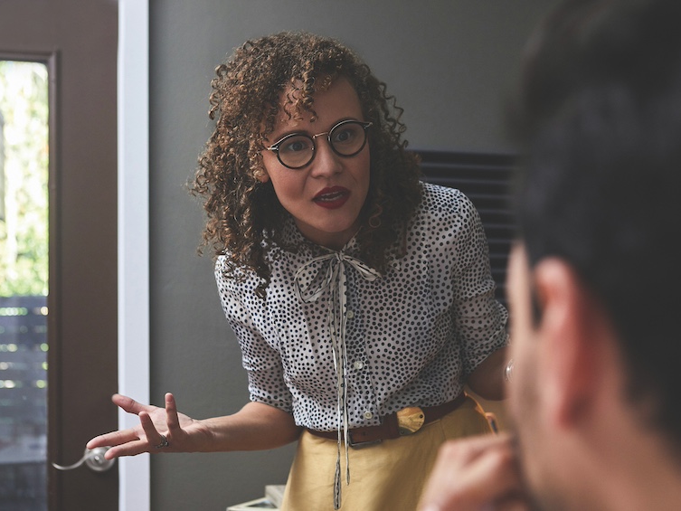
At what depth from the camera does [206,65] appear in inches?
86.7

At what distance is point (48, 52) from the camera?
2147 mm

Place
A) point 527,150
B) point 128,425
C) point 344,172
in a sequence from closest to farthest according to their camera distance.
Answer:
point 527,150 → point 344,172 → point 128,425

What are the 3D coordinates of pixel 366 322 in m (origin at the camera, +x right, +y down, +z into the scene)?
(0.05, 0.12, 1.49)

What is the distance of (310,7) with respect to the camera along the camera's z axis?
2275 millimetres

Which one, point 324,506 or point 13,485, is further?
point 13,485

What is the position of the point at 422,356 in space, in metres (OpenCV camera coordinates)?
(0.15, 0.18, 1.46)

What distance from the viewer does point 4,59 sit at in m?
2.13

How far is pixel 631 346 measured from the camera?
420 mm

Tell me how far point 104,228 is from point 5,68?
0.50m

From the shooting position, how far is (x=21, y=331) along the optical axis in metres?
2.14

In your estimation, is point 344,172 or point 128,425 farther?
point 128,425

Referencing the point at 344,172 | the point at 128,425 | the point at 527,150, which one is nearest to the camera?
the point at 527,150

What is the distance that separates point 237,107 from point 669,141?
1143mm

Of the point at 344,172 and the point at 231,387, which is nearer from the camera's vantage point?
the point at 344,172

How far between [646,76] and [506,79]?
212 centimetres

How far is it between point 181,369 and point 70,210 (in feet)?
1.71

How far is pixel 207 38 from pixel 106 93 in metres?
0.31

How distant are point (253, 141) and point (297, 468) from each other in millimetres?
632

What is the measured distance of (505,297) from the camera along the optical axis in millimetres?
2376

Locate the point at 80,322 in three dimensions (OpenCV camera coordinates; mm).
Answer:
(-695, 179, 2135)

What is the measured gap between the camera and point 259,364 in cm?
160

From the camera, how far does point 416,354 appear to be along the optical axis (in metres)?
1.46
